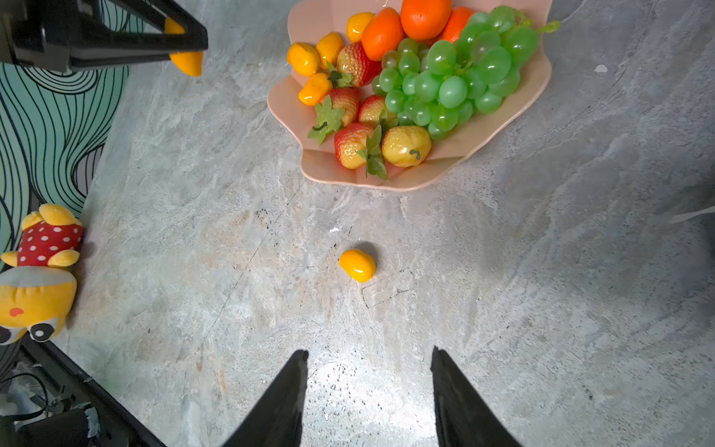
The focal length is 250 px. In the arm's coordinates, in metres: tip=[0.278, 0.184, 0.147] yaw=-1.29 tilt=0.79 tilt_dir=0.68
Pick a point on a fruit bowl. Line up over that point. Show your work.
Fruit bowl: at (316, 17)
Where the gripper would land: (423, 322)
Error right in the image ≈ -0.091 m
Error up in the image ≈ 0.295 m
Image right, in the arm's axes = (cos(yaw), sin(yaw)) = (cos(-1.29), sin(-1.29)) = (0.277, -0.961)
Image up, in the arm's axes = (-sin(yaw), cos(yaw)) = (0.961, 0.277)
Move = error right · image right + error up · image up = -0.091 · (0.277, -0.961) + 0.295 · (0.961, 0.277) = (0.258, 0.169) m
New position = tip + move = (0.278, 0.184) + (0.258, 0.169) = (0.536, 0.353) m
Distance to move = √(0.258² + 0.169²) = 0.308 m
Already lined up (within 0.02 m)? 0.308 ≥ 0.02, so no
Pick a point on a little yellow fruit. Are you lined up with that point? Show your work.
Little yellow fruit: at (356, 261)
Where the gripper would land: (423, 322)
Error right in the image ≈ -0.056 m
Error up in the image ≈ 0.049 m
Image right, in the arm's axes = (cos(yaw), sin(yaw)) = (cos(-1.29), sin(-1.29)) = (0.277, -0.961)
Image up, in the arm's axes = (-sin(yaw), cos(yaw)) = (0.961, 0.277)
Move = error right · image right + error up · image up = -0.056 · (0.277, -0.961) + 0.049 · (0.961, 0.277) = (0.032, 0.067) m
New position = tip + move = (0.278, 0.184) + (0.032, 0.067) = (0.310, 0.251) m
Distance to move = √(0.032² + 0.067²) = 0.074 m
Lined up (within 0.02 m)? 0.074 ≥ 0.02, so no
